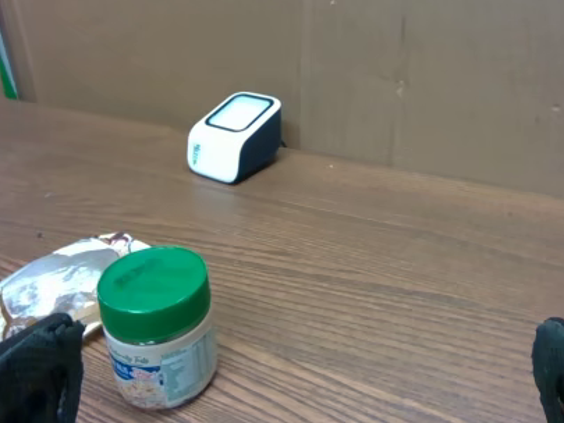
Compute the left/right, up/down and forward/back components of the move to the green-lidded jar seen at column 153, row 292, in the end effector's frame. 3.9 inches left; 4.1 inches down; 5.5 inches forward.
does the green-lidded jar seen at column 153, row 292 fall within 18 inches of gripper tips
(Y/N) Y.
